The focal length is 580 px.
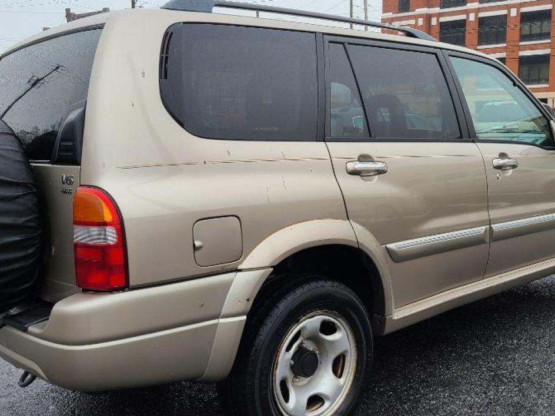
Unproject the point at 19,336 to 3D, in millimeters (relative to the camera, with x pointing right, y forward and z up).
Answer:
(-965, 2212, -483)

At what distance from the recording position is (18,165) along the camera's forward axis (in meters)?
2.15

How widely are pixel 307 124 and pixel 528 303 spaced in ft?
9.28

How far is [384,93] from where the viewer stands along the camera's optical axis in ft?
9.77

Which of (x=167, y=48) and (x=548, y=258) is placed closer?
(x=167, y=48)

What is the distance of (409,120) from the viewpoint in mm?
3053

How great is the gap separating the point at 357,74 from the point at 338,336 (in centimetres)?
128

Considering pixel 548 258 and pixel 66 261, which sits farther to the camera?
pixel 548 258

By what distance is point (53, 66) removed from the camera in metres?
2.53

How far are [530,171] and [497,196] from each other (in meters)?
0.42

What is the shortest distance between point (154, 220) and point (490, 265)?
7.18 feet

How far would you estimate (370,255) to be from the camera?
2.67 meters

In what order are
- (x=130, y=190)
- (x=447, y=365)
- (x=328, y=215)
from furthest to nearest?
(x=447, y=365)
(x=328, y=215)
(x=130, y=190)

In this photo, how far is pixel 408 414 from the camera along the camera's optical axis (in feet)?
9.13

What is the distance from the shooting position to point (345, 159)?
264 cm

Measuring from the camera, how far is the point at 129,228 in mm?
1987

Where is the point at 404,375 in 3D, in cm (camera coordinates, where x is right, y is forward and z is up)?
(71, 321, -93)

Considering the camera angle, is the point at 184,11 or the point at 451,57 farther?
the point at 451,57

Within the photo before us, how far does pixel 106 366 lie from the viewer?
202cm

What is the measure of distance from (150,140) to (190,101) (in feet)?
0.83

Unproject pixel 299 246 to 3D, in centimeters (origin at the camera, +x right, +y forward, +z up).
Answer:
(9, 238, -16)

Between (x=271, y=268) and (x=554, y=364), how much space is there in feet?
6.56

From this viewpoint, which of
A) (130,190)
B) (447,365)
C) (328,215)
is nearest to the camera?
(130,190)
